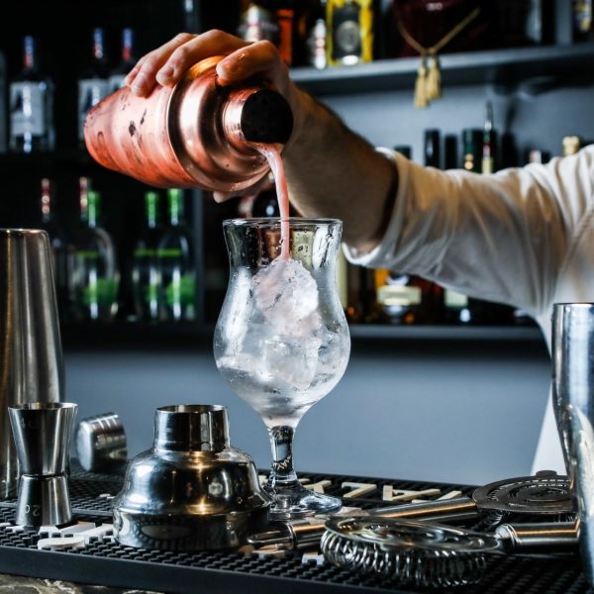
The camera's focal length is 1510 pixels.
Pick the larger object: the liquor bottle at (55, 246) or the coil spring of strainer at (408, 550). Answer: liquor bottle
Which would be longer on a tape measure, the metal jigger at (43, 460) or the bottle on shelf at (93, 262)? Answer: bottle on shelf
Distance of the coil spring of strainer at (408, 550) from the lens in feet? Round it. Digits only. Answer: 3
Where along the depth axis is the metal jigger at (43, 460), counting from the camera in feet? Round it. Digits only. Answer: 4
